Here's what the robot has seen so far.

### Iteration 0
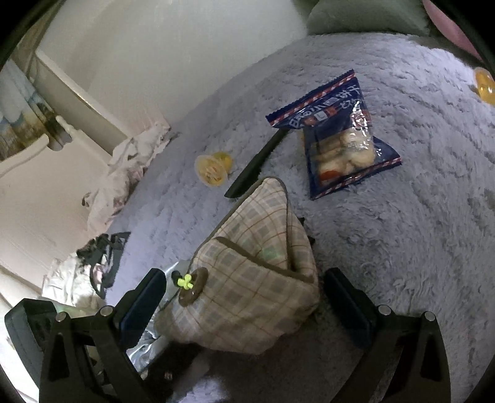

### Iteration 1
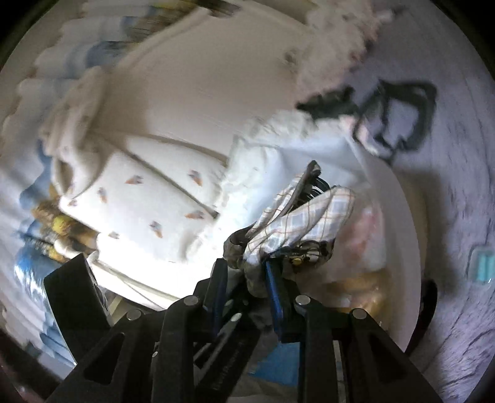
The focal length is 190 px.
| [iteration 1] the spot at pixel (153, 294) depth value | 55.1 cm |
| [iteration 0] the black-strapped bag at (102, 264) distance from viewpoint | 40.9 cm |

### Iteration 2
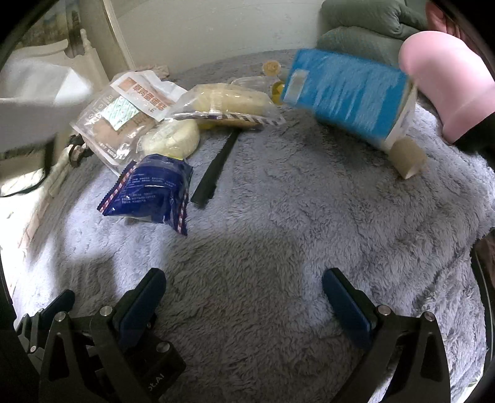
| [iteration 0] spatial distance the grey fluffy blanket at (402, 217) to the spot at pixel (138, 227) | 40.7 cm |
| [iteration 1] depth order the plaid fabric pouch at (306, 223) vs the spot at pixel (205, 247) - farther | the spot at pixel (205, 247) |
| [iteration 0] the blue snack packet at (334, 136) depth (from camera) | 11.2 cm |
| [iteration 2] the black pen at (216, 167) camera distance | 16.8 cm |
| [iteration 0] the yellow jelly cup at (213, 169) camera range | 21.4 cm |
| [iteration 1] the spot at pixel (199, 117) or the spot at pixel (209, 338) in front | the spot at pixel (209, 338) |
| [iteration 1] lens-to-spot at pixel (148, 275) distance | 54.4 cm |
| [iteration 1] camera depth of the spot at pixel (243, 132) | 49.7 cm |
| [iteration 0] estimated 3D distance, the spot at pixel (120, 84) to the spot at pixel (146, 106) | 22.8 cm |
